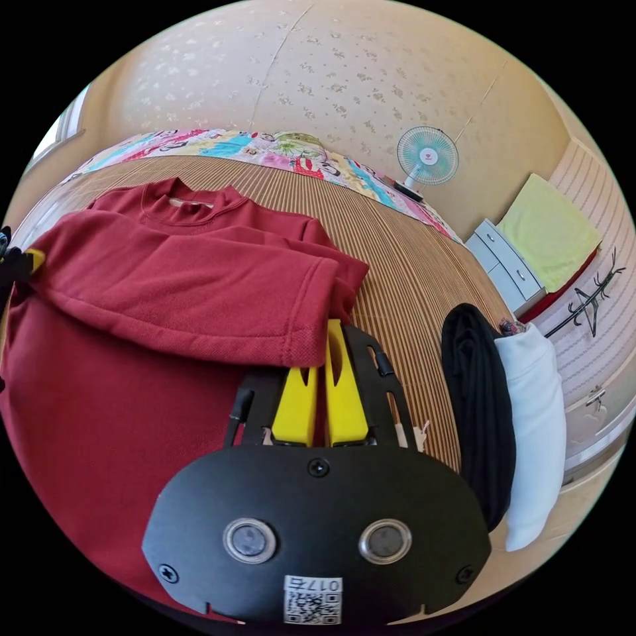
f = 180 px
Prompt: the surface at 275,172 vs the surface at 191,453, which is further away
Response: the surface at 275,172

Prompt: The surface at 335,206 further away than the surface at 340,177? Reply YES or NO.
Response: NO

Prompt: How far does the surface at 452,421 sit from the surface at 432,375 (cm)? Spell it out.
Response: ten centimetres

Prompt: does the surface at 432,375 exceed 58 centimetres in distance from the camera
Reply YES or NO.
Response: NO

Prompt: Distance, the surface at 191,453 to the surface at 340,177 (cm)? Spell it out.
Response: one hundred eighteen centimetres

Prompt: Which sits in front relative to the camera, the surface at 453,346 or the surface at 452,421?
Response: the surface at 452,421

Prompt: What's the length of the vector from the surface at 453,346 to the surface at 335,206 (cm)? Spell it out.
Response: fifty-three centimetres

